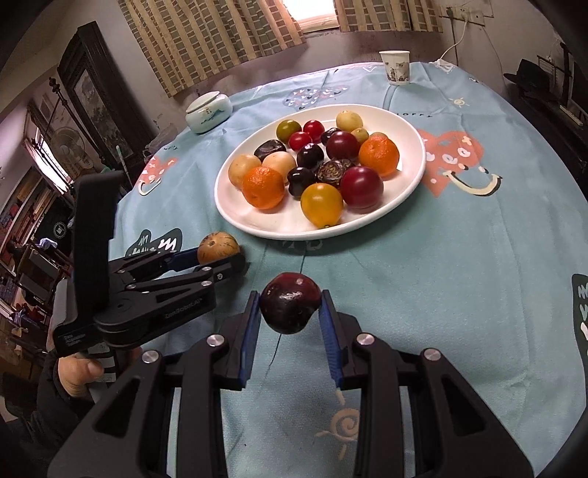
Prompt: Tell me how far into the scene the white lidded ceramic jar near (209, 111) sits, measured from the camera. [cm] Return JSON.
Response: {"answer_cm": 49.1}

Prompt: What is the Euclidean distance between the paper cup near (395, 67) and the white oval plate near (413, 147), in cm? Return JSON.
Response: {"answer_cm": 32.3}

Prompt: Judging by the image, how wide do you think the dark red plum near (290, 301) is, in cm? Return JSON.
Response: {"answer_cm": 2.8}

